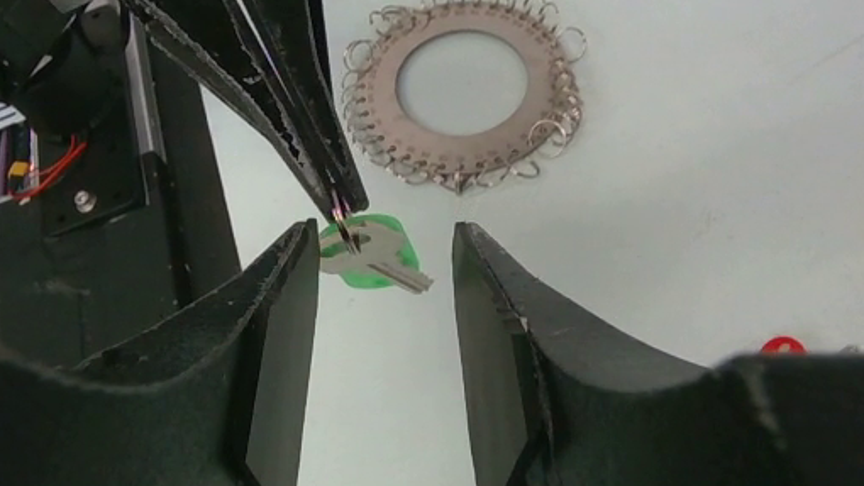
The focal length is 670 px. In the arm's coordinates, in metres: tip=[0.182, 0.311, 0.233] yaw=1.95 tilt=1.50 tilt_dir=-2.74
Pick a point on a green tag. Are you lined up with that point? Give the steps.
Green tag: pixel (354, 278)
Going straight down, the gripper lands at: (472, 441)
Gap right in the picture ≈ -0.013 m
Gap up in the picture ≈ 0.004 m
Picture right, in the arm's axes = (cos(yaw), sin(yaw)) = (cos(1.95), sin(1.95)) = (-0.370, 0.929)
Picture up, in the arm's axes = (-sin(yaw), cos(yaw)) = (-0.929, -0.370)
Move = gap right × picture right + gap up × picture up = -0.013 × (-0.370, 0.929) + 0.004 × (-0.929, -0.370) = (0.001, -0.014) m
Target = tip + move = (0.182, 0.311) + (0.001, -0.014) = (0.183, 0.297) m
Length of the move = √(0.001² + (-0.014)²) = 0.014 m
Lined up (within 0.02 m)? 0.014 < 0.02, so yes
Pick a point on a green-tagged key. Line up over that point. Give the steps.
Green-tagged key: pixel (385, 261)
Going straight down, the gripper lands at: (472, 441)
Gap right in the picture ≈ -0.005 m
Gap up in the picture ≈ 0.006 m
Picture right, in the arm's axes = (cos(yaw), sin(yaw)) = (cos(1.95), sin(1.95)) = (-0.370, 0.929)
Picture up, in the arm's axes = (-sin(yaw), cos(yaw)) = (-0.929, -0.370)
Move = gap right × picture right + gap up × picture up = -0.005 × (-0.370, 0.929) + 0.006 × (-0.929, -0.370) = (-0.004, -0.007) m
Target = tip + move = (0.182, 0.311) + (-0.004, -0.007) = (0.178, 0.304) m
Length of the move = √((-0.004)² + (-0.007)²) = 0.008 m
Lined up already (within 0.02 m)? 0.008 < 0.02, so yes
